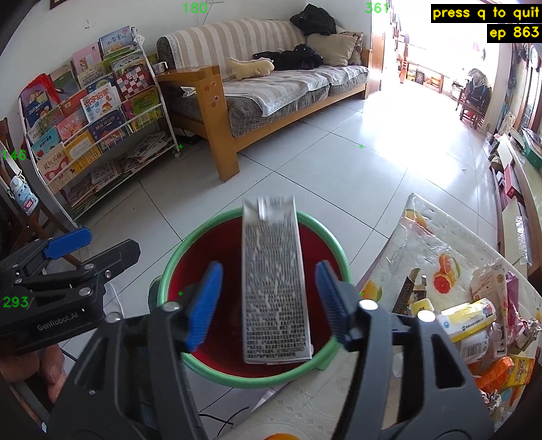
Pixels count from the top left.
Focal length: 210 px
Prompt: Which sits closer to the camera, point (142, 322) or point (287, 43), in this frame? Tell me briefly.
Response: Point (142, 322).

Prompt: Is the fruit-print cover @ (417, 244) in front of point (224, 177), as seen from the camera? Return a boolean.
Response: True

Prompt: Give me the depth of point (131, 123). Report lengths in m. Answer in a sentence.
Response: Point (131, 123) sits about 0.929 m away.

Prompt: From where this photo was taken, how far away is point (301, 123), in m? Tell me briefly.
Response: Somewhere near 1.456 m.

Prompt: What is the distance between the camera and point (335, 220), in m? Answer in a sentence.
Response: I'd say 0.862 m.

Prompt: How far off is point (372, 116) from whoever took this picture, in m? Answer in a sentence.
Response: The camera is 1.561 m from point (372, 116).

